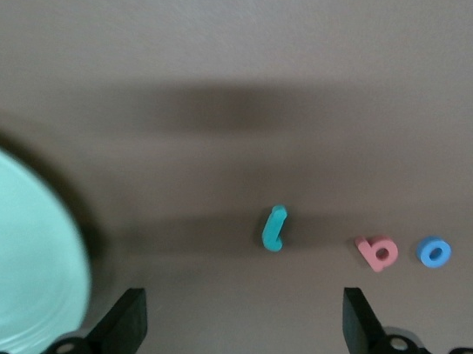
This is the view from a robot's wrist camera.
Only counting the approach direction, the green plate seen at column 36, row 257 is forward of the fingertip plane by 5.7 cm.
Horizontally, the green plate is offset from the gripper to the left.
